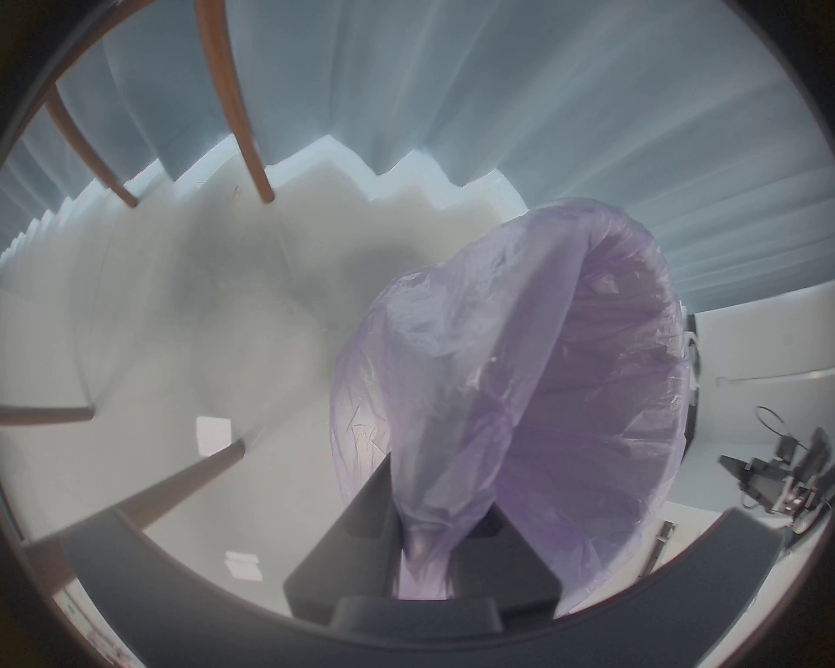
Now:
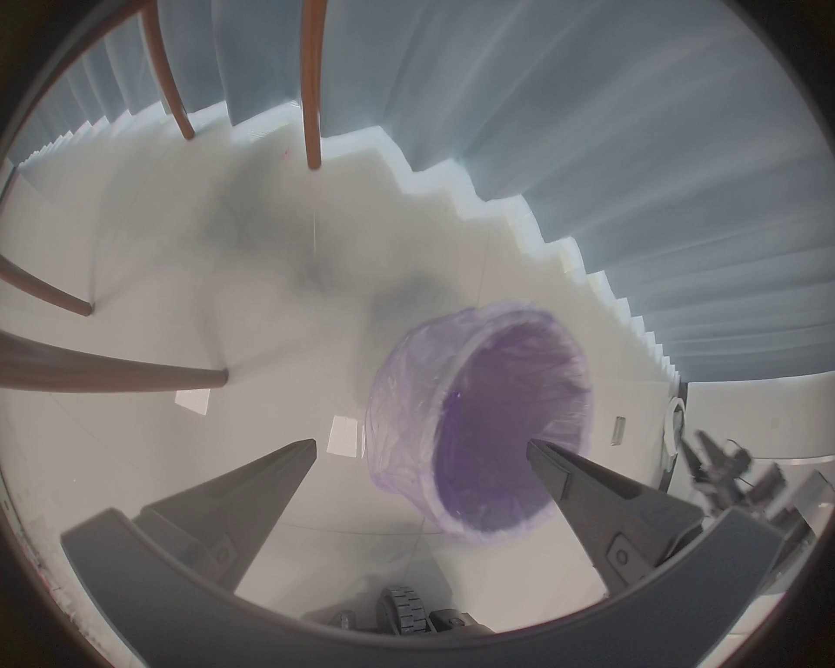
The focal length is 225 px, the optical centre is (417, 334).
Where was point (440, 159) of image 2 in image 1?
[402, 154]
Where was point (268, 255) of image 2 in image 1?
[248, 308]
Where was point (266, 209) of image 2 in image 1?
[231, 259]
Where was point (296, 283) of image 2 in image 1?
[285, 330]
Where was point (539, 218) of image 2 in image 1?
[520, 190]
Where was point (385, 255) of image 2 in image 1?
[369, 273]
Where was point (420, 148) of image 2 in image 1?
[378, 149]
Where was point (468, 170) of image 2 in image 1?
[434, 157]
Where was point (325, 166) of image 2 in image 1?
[279, 195]
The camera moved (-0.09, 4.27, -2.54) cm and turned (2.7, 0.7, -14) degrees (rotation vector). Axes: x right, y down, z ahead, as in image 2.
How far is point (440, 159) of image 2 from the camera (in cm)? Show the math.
In image 1: (402, 154)
Lens distortion: too large to triangulate
Estimated depth ≈ 40.1 cm
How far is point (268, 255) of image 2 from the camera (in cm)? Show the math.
In image 1: (248, 308)
Lens distortion: too large to triangulate
Estimated depth ≈ 31.7 cm
